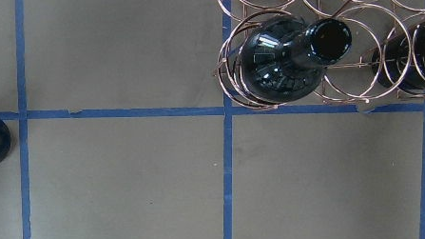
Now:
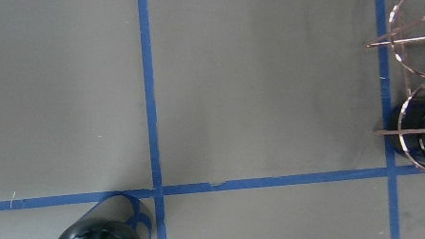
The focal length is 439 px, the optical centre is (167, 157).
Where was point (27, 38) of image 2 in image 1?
out of view
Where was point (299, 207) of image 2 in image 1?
[146, 137]
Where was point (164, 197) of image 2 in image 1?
[28, 120]
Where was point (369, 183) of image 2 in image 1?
[207, 120]
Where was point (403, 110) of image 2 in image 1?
[221, 51]
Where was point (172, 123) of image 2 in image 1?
[37, 54]
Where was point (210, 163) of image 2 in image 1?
[69, 92]
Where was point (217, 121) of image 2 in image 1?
[77, 55]
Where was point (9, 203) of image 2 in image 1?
out of view
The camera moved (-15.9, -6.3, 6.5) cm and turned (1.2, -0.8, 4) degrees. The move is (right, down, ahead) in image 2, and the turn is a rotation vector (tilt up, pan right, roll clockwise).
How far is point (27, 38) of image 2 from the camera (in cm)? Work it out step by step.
Same point in image 1: out of view, so can't triangulate
Estimated depth ≈ 45.2 cm
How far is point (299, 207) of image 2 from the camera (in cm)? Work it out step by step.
Same point in image 1: (146, 137)
Lens distortion: small
Corrected for the turn = (146, 137) rotated by (-1.2, 0.8, -4) degrees = (151, 148)
Parallax in x = 151 − 299 = -148 px
Pixels from centre = 151 − 167 = -16 px
Depth = (focal length × move right − pixels from centre × move ahead) / parallax = (439 × (-15.9) − (-16) × 6.5) / (-148) = (-6980.1 − (-104)) / (-148) = -6876.1 / (-148) = 46.5 cm
